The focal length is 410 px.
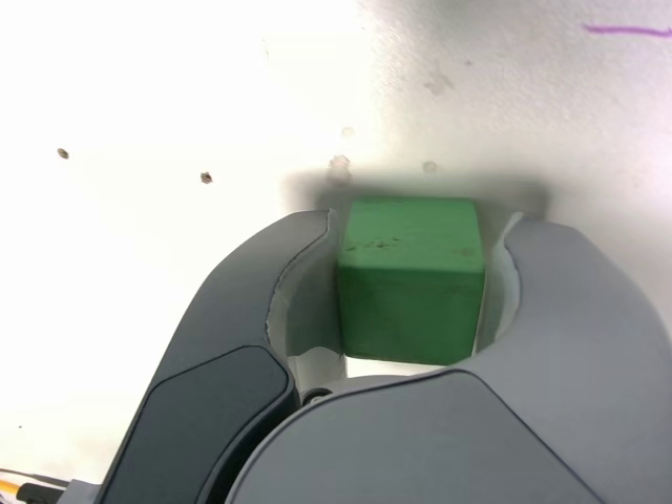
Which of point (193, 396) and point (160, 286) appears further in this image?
point (160, 286)

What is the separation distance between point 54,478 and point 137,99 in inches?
15.47

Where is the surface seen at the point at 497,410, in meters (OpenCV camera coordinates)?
(0.023, 0.022, 0.058)

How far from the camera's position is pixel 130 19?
0.123 meters

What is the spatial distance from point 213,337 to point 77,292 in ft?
0.539

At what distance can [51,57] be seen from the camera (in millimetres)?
135

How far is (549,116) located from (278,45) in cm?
8.2

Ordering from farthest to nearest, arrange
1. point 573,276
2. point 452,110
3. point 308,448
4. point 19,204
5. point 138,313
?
point 138,313 > point 19,204 > point 452,110 > point 573,276 > point 308,448

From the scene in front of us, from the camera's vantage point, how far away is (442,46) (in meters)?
0.113

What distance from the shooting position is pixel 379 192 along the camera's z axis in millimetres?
143

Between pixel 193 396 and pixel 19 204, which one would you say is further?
pixel 19 204

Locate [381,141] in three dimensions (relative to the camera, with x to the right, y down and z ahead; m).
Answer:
(0.016, -0.036, 0.132)

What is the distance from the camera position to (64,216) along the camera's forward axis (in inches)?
6.94

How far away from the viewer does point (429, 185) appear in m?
0.138

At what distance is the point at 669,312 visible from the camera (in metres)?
0.151

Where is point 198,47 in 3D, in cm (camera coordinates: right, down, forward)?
(-4.1, -6.3, 12.5)

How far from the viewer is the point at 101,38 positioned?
12.8 centimetres

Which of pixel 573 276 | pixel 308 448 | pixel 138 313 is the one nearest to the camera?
pixel 308 448

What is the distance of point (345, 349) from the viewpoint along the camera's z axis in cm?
12.8

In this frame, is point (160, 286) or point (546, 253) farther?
point (160, 286)

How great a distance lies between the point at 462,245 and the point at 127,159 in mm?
124

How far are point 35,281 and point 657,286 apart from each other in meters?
0.275

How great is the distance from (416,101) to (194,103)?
72 mm
